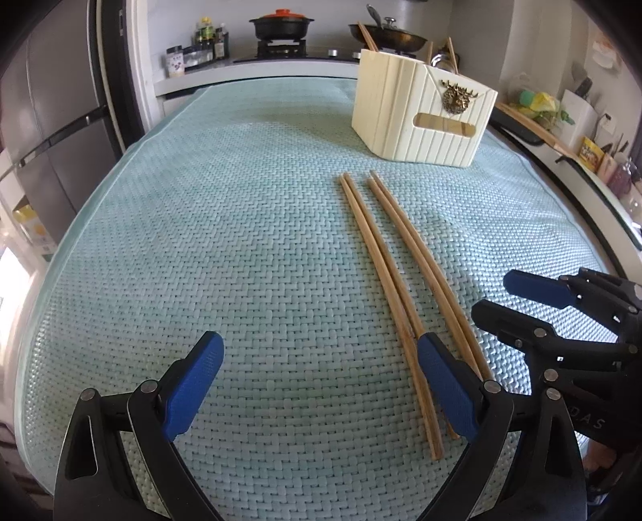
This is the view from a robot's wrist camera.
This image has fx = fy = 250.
Is distance camera to point (423,357) smaller than 50 millimetres? Reply YES or NO.
=> NO
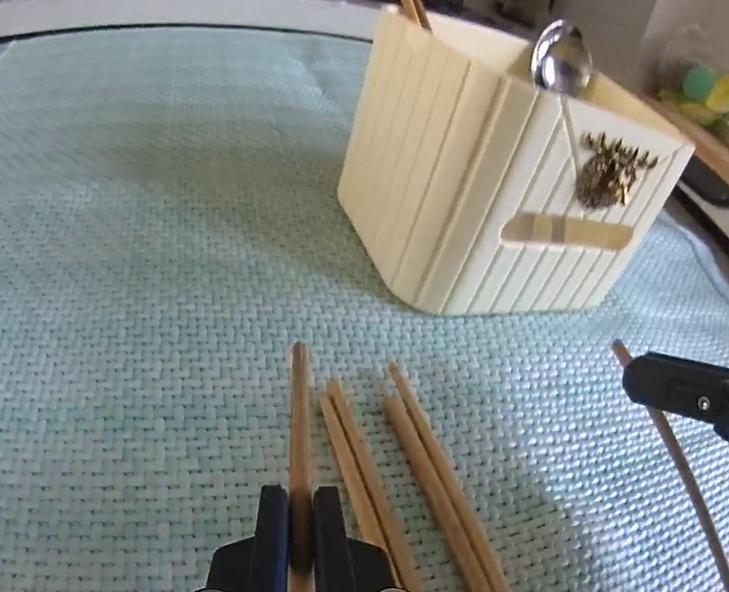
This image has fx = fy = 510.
Is distance camera to point (521,181) smaller than 300 millimetres? Reply YES or NO.
=> YES
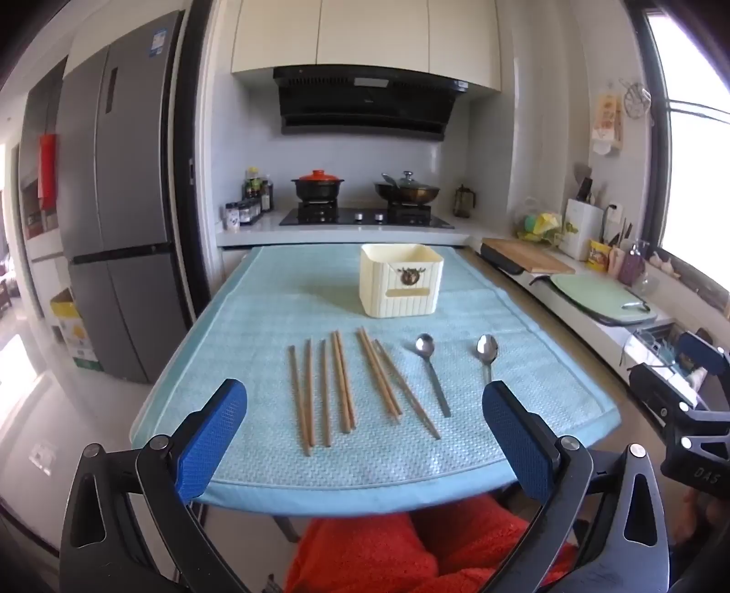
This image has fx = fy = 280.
Is distance camera to point (523,187) smaller than 500 millimetres? Reply YES or NO.
=> NO
